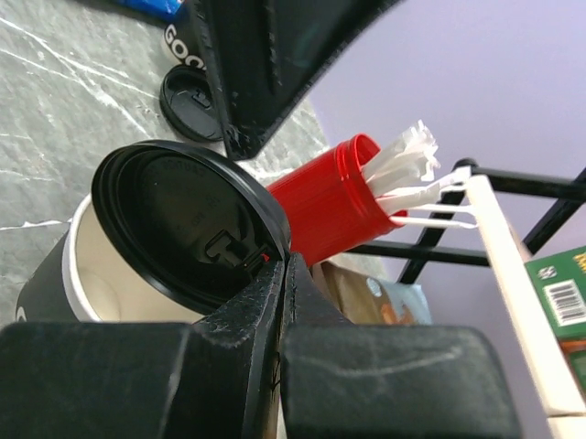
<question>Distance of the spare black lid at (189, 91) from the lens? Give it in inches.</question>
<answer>15.8 in</answer>
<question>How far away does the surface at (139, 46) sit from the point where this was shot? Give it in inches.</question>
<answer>15.2 in</answer>
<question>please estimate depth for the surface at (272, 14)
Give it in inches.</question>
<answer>4.9 in</answer>
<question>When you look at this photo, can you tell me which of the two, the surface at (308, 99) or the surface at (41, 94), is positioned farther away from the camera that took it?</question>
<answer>the surface at (308, 99)</answer>
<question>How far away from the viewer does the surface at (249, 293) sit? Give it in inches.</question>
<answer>4.0 in</answer>
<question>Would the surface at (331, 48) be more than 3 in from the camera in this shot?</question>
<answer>yep</answer>
